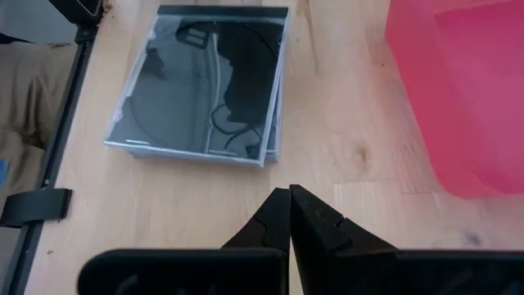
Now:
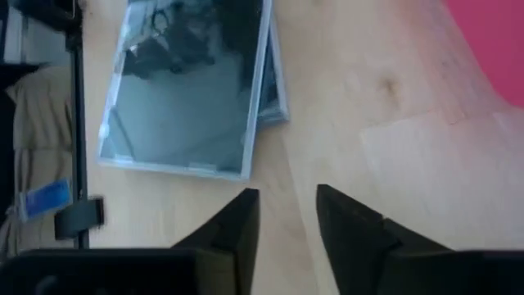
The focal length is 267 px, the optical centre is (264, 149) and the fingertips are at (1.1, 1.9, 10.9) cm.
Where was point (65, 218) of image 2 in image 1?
[19, 204]
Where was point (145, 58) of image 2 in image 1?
[165, 61]
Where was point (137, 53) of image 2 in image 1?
[158, 55]
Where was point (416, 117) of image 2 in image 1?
[378, 182]
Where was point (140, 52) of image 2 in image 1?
[161, 55]
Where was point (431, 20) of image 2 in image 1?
[399, 112]
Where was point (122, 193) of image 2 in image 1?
[96, 191]
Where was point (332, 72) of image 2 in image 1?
[321, 131]
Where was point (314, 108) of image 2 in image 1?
[301, 156]
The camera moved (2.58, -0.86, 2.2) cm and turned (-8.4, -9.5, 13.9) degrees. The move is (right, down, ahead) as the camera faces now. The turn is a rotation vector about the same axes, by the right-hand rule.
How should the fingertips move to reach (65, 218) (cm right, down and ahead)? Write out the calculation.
In image 1: (19, 204)
Lens distortion: small
Corrected for the turn = (19, 204) rotated by (8.4, 9.5, -13.9) degrees = (108, 204)
Parallax in x = 108 - 65 = 43 px
Pixels from centre = 108 - 264 = -156 px
Depth = (focal length × move right - pixels from centre × move ahead) / parallax = (267 × 2.58 - (-156) × 2.2) / 43 = (688.86 - (-343.2)) / 43 = 1032.06 / 43 = 24.0 cm
Right of the camera ≈ -18.1 cm
Down from the camera ≈ 6.3 cm
Offset = (right, down, depth) - fingertips = (-18.1, 6.3, 24.0) - (1.1, 1.9, 10.9) = (-19.2, 4.4, 13.1) cm
Between the fingers? no
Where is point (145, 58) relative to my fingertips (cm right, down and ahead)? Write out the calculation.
In image 1: (165, 61)
Lens distortion: small
Corrected for the turn = (165, 61) rotated by (8.4, 9.5, -13.9) degrees = (186, 43)
Parallax in x = 186 - 145 = 41 px
Pixels from centre = 186 - 264 = -78 px
Depth = (focal length × move right - pixels from centre × move ahead) / parallax = (267 × 2.58 - (-78) × 2.2) / 41 = (688.86 - (-171.6)) / 41 = 860.46 / 41 = 21.0 cm
Right of the camera = (x - centre x) × depth / focal length = (145 - 264) × 21.0 / 267 = -9.4 cm
Down from the camera = (y - centre y) × depth / focal length = (58 - 149) × 21.0 / 267 = -7.2 cm
Offset = (right, down, depth) - fingertips = (-9.4, -7.2, 21.0) - (1.1, 1.9, 10.9) = (-10.5, -9.1, 10.1) cm
Between the fingers? no
